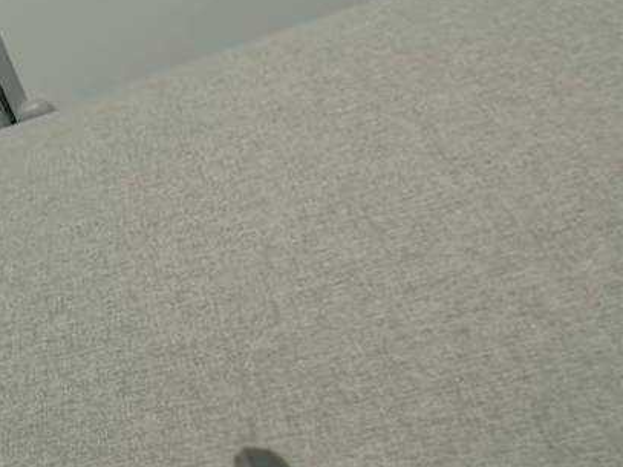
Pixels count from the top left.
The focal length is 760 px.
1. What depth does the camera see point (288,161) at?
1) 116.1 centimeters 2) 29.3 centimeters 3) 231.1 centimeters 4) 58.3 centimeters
2
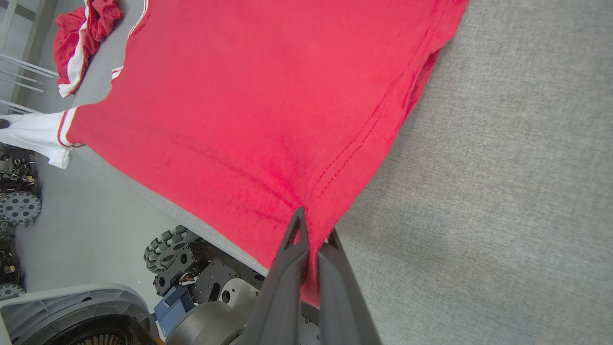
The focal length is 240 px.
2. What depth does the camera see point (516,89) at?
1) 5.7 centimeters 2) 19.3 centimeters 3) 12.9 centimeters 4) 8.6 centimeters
3
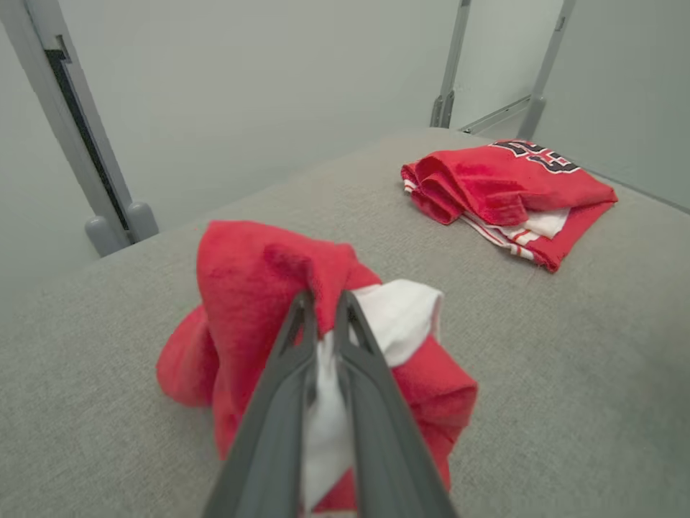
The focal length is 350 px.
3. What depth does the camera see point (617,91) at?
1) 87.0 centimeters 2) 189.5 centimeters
1
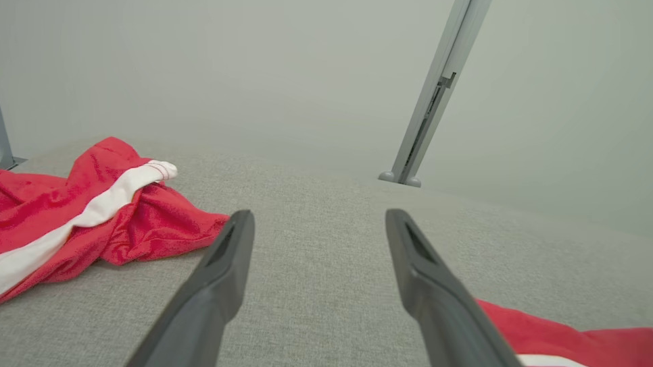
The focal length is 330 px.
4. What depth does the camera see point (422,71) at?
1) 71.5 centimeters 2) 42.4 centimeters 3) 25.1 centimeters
1
